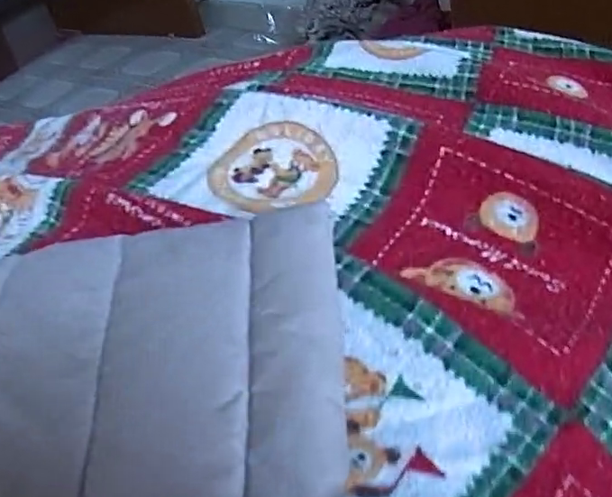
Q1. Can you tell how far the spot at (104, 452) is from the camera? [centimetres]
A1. About 14 centimetres

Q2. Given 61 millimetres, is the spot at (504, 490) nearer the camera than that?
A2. No

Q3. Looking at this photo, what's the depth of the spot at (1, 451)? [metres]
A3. About 0.14 metres

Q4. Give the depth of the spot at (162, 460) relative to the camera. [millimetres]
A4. About 139 millimetres

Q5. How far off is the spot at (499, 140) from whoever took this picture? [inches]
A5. About 10 inches

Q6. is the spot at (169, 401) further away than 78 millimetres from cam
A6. Yes

